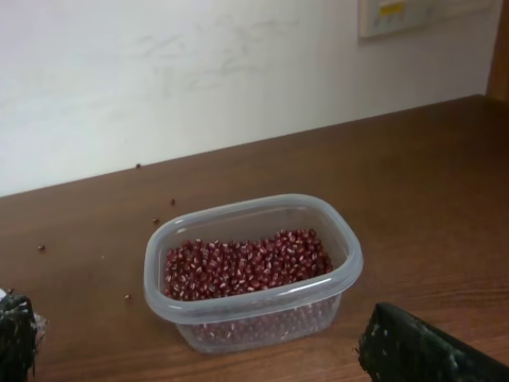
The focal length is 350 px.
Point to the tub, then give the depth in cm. column 256, row 320, 24.2 cm
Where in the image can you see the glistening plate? Not visible
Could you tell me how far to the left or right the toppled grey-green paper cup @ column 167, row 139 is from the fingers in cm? Not found
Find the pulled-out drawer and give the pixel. No pulled-out drawer in view
